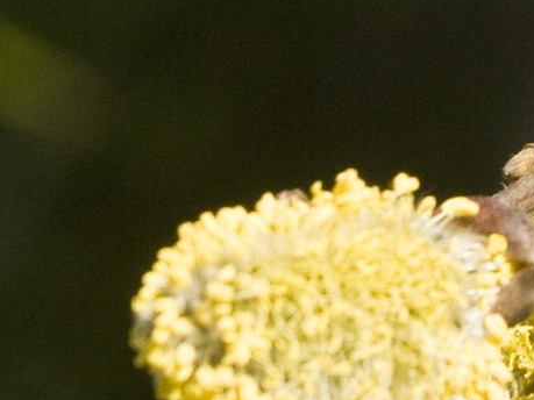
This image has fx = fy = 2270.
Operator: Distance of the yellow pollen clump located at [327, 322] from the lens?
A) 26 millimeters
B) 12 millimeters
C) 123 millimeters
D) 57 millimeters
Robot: C
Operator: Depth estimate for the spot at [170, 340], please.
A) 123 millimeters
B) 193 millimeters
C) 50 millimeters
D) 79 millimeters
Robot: A
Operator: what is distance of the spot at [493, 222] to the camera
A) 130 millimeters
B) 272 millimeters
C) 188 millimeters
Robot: A
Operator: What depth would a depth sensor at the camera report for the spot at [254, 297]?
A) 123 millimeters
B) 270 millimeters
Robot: A
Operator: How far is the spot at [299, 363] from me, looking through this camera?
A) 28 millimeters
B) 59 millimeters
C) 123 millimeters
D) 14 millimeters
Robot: C
